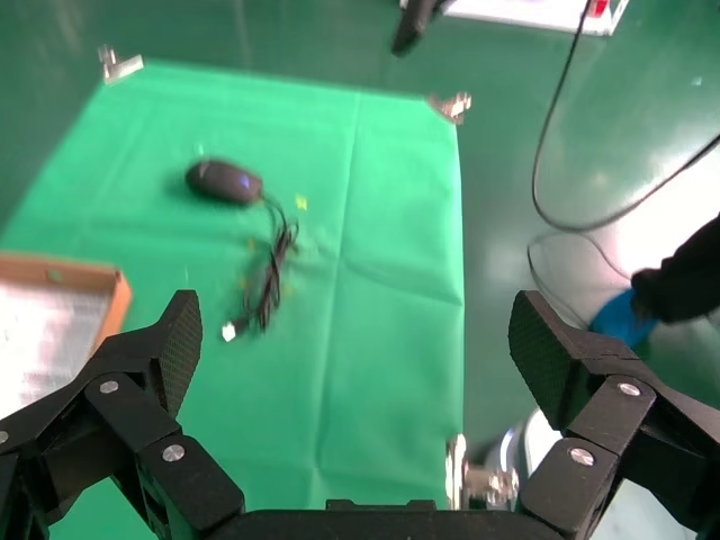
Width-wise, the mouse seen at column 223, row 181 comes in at 4.6 centimetres.
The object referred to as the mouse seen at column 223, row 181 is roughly 9.4 centimetres long.
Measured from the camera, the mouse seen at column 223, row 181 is 60.0 centimetres away.
